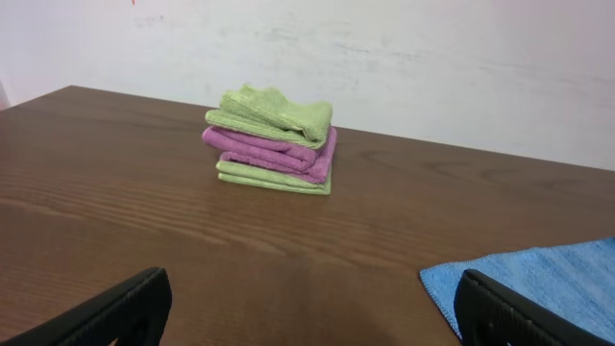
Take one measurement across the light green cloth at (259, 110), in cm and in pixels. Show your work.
Real size ≈ 14.2 cm
Edges: (221, 102), (328, 126)
Size in the image = √((328 − 221)² + (126 − 102)²) = 110 px
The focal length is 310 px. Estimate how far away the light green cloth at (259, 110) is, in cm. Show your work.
Depth = focal length × real size / size in the image = 310 × 14.2 / 110 = 40.0 cm
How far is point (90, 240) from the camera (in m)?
0.31
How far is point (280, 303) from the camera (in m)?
0.28
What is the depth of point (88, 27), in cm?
62.3
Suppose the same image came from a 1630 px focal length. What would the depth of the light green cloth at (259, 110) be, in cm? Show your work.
Depth = focal length × real size / size in the image = 1630 × 14.2 / 110 = 210.4 cm
